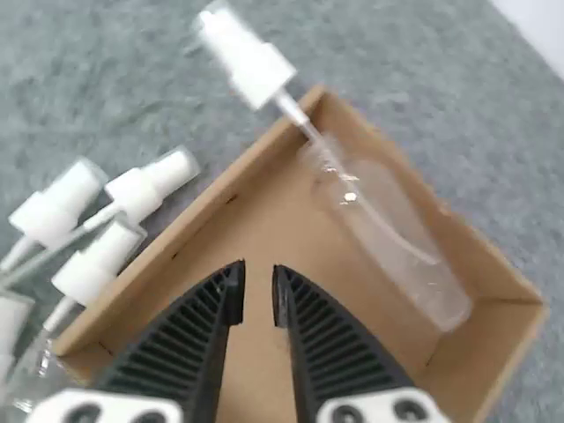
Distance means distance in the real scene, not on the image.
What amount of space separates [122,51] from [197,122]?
0.056 m

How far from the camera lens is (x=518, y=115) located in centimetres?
30.0

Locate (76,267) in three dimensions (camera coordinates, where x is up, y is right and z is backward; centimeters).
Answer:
(-2.7, -10.5, -19.5)

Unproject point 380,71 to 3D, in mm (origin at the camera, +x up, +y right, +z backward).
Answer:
(99, 63, -279)

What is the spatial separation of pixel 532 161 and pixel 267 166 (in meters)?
0.198

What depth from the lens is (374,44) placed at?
279 millimetres

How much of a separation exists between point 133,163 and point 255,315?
110 millimetres

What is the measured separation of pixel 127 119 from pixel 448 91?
0.724 feet

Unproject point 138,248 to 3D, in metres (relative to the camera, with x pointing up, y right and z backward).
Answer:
(-0.020, -0.082, -0.216)

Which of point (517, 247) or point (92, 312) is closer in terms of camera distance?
point (92, 312)

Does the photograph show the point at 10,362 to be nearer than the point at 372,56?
Yes

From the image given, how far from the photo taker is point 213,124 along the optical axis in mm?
241

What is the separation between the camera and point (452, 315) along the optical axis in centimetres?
25.9

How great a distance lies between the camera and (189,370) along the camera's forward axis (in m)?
0.090

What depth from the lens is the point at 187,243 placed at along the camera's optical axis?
0.234 m

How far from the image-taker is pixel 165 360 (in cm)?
9.1

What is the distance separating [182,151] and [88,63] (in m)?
0.068

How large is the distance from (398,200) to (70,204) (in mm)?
190

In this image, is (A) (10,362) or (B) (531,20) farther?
(B) (531,20)

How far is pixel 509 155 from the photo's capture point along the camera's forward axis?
29.3cm

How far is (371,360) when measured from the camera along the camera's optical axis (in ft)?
0.302
